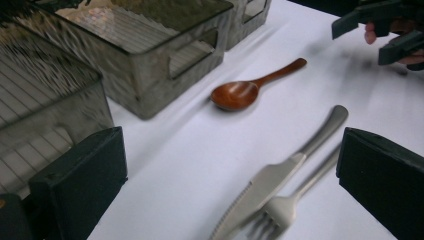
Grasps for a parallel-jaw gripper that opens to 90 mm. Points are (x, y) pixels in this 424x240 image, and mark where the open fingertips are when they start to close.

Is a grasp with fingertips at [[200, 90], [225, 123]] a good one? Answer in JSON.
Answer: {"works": false, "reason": "slips"}

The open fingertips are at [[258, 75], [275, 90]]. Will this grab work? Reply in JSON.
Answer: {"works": true}

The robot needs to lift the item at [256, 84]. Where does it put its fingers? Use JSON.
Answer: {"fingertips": [[257, 75], [275, 89]]}

